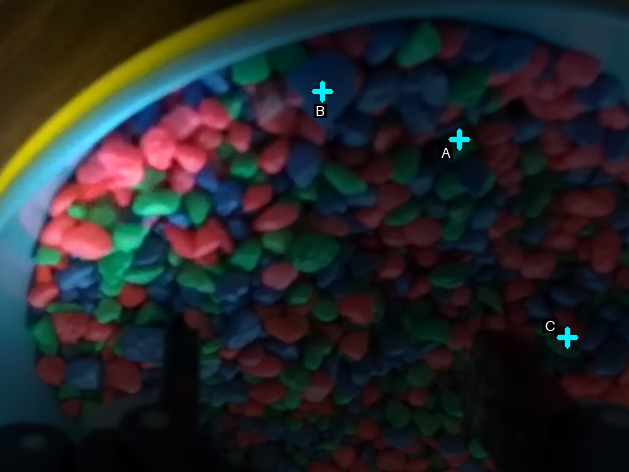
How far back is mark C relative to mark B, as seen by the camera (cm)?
5.7
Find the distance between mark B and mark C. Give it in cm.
9.5
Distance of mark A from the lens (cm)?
16.0
